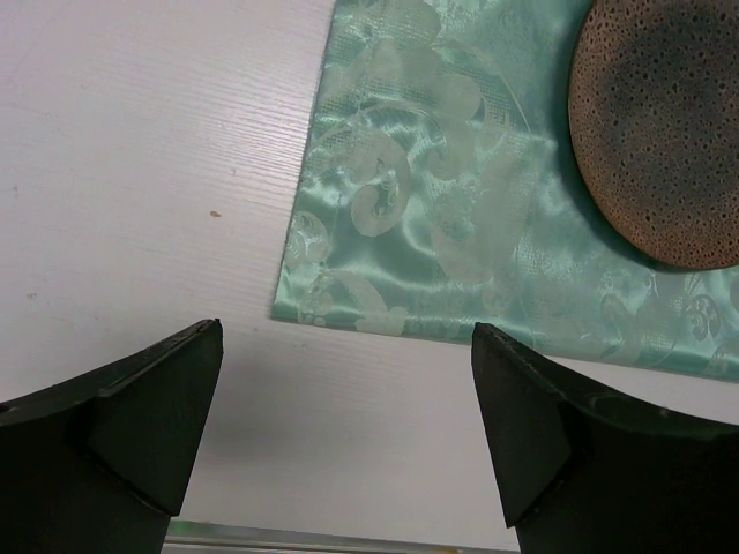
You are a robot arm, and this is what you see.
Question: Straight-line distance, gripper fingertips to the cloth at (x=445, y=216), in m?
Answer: Close to 0.189 m.

